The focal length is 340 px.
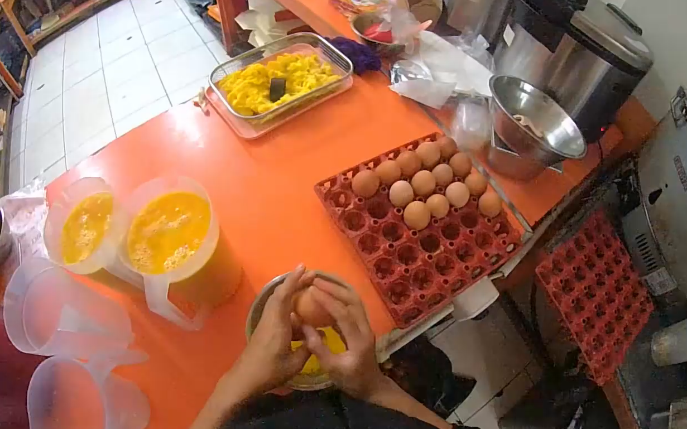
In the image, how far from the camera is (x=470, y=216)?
59.0cm

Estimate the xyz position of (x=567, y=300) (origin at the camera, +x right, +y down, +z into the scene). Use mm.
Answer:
(438, 157, 548)

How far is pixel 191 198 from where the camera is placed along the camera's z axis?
1.337 feet

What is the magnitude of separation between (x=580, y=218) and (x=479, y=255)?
1.170 feet

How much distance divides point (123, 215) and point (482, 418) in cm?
157.1

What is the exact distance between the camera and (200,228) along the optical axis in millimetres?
389

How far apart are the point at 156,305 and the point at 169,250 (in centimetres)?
7.8

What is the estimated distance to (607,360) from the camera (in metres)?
0.500

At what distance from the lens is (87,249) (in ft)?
1.187

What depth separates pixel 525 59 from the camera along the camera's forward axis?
2.234 feet

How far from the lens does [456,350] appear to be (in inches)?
51.64

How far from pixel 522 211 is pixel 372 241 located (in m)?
0.385

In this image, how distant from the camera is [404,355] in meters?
1.249

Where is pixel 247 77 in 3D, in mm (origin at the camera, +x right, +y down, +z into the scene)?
(-213, -314, 714)

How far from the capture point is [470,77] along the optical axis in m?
0.744

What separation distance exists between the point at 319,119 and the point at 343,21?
477 mm

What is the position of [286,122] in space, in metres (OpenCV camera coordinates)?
(-0.118, -0.197, 0.702)
